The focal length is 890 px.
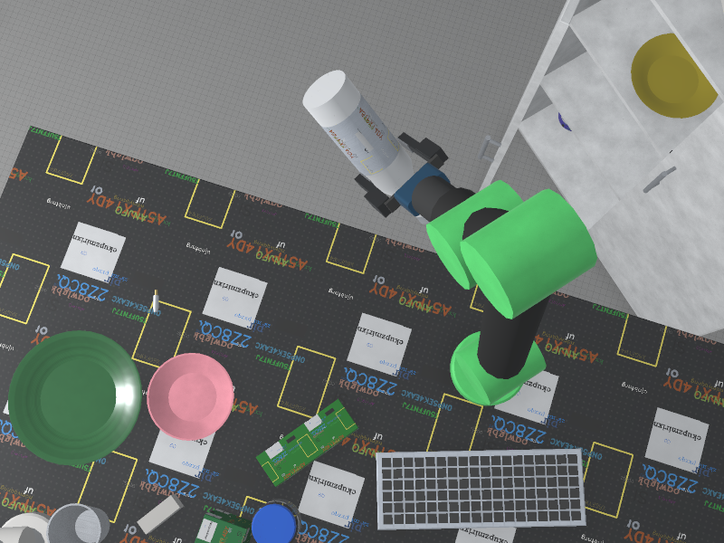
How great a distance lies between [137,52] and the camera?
2567mm

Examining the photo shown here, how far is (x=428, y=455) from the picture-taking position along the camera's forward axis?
1.548 meters

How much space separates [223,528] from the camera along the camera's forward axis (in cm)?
141.7

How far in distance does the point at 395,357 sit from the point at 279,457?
282 millimetres

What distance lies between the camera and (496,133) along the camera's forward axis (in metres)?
2.522

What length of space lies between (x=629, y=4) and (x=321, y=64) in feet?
3.126

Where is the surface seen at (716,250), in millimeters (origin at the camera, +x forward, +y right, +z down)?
(1814, 722, -43)

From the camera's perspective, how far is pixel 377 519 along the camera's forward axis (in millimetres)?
1528

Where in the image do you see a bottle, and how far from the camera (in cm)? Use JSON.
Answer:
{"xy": [359, 132], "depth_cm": 131.3}

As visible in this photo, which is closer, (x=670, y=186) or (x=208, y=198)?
(x=208, y=198)

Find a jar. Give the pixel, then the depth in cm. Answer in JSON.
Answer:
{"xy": [276, 522], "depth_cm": 143.9}

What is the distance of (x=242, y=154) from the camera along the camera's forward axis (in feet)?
8.231

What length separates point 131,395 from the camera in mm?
1565

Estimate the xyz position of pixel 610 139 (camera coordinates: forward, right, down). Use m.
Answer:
(2.174, 0.607, -0.322)

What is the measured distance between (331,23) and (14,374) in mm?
1460

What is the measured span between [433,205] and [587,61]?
120.1cm

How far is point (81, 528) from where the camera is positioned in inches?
60.34

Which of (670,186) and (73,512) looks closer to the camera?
(73,512)

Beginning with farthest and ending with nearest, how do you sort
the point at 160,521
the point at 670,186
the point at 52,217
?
the point at 670,186
the point at 52,217
the point at 160,521
